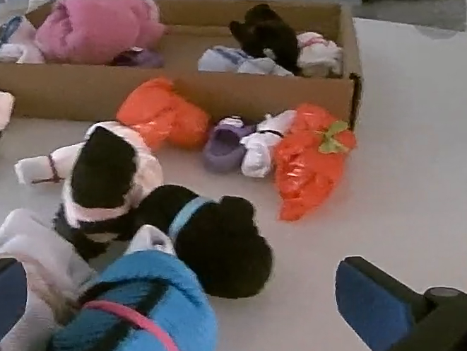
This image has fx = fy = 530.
(1) How wide do my fingers need to spread to hold the orange bag at (312,153)?
Solution: 4cm.
(2) Not the pixel distance, the real one: how far is the small purple slipper toy at (222,156) from the cardboard box at (49,92)?
Solution: 15cm.
(3) Along the viewing direction, how far away is the small purple slipper toy at (222,156)?
Solution: 32cm.
(4) Between the cardboard box at (49,92) and the orange bag at (312,153), which is at greater depth?
Solution: The cardboard box.
